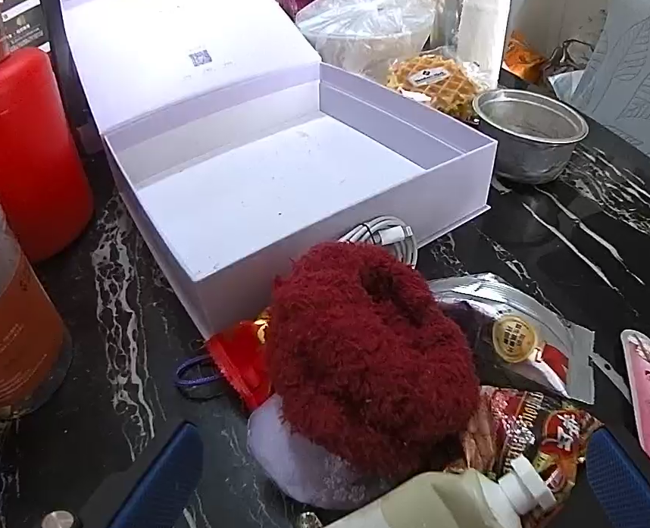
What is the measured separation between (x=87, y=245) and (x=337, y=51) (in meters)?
0.292

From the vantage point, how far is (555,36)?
198.5cm

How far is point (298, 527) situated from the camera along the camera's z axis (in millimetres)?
166

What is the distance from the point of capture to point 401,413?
14.4 cm

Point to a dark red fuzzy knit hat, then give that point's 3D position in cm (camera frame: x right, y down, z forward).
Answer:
[372, 354], at (1.5, 3.0, 15.0)

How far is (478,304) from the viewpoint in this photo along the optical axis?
0.676 feet

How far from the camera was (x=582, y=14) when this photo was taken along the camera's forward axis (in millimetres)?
1822

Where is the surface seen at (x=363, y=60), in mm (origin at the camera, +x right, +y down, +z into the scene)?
(33, -203, 431)

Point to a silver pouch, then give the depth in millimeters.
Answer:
(525, 332), 189 millimeters

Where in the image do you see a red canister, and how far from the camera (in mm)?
[26,152], 276 mm

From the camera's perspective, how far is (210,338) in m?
0.248

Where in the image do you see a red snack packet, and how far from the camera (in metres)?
(531, 430), 0.155 metres

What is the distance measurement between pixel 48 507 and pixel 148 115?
1.005ft

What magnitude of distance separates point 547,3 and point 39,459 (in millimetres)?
2601

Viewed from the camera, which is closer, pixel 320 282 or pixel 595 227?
pixel 320 282

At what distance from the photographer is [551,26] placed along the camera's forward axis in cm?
200.7

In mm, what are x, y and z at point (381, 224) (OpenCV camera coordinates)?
(32, -22, 260)

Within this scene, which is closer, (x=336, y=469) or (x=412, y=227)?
(x=336, y=469)

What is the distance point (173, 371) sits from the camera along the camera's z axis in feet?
0.813

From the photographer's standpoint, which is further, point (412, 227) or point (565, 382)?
point (412, 227)

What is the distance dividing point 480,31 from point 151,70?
0.347 metres

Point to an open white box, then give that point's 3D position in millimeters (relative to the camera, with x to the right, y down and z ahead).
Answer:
(286, 176), at (-32, -72, 379)

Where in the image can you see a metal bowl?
(528, 134)
